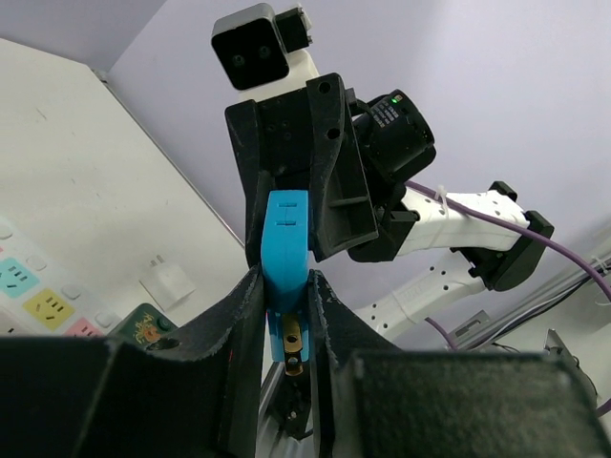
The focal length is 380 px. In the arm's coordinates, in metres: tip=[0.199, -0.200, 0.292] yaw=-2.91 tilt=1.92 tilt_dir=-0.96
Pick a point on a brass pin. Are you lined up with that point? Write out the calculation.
Brass pin: pixel (293, 336)
Spot straight below the gripper: below the picture
Offset right in the picture ≈ 0.016 m
Offset up in the picture ≈ -0.012 m (measured parallel to the ground, though from here the point appears above the landing spot)
Picture right, in the arm's axes = (cos(yaw), sin(yaw)) = (cos(-2.91), sin(-2.91)) = (-0.973, -0.230)
Picture up, in the arm's axes = (-sin(yaw), cos(yaw)) = (0.230, -0.973)
Move = offset right × picture right + offset up × picture up = 0.016 × (-0.973, -0.230) + (-0.012) × (0.230, -0.973) = (-0.018, 0.008) m
New position = tip + move = (0.199, -0.200) + (-0.018, 0.008) = (0.181, -0.192) m
Length of the move = √((-0.018)² + 0.008²) = 0.01970 m
Lined up (within 0.02 m)? 0.01970 < 0.02, so yes
